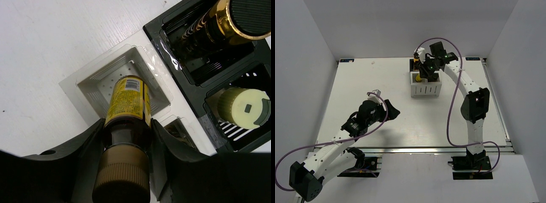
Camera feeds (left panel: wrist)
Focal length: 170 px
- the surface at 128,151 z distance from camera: 9.4cm
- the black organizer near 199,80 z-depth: 18.7cm
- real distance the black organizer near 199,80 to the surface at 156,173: 12.0cm
